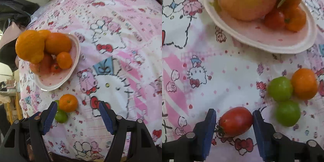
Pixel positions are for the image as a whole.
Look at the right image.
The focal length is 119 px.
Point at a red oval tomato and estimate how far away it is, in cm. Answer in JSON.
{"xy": [236, 121], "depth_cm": 11.1}
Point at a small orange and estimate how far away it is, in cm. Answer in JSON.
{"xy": [304, 83], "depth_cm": 13.1}
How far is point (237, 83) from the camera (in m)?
0.147
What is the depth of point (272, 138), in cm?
7.3
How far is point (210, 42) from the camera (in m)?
0.149
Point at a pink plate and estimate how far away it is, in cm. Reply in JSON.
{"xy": [290, 44], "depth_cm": 15.7}
